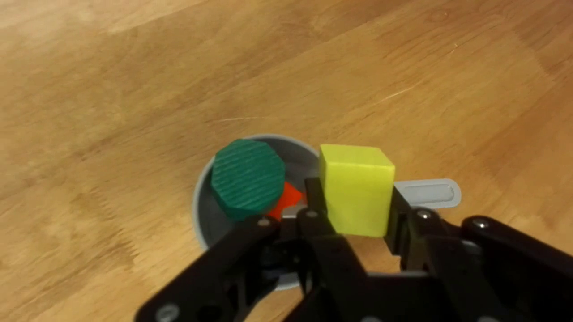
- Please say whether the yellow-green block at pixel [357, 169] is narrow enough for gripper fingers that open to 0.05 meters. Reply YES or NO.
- YES
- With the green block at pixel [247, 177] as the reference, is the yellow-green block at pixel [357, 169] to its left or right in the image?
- right
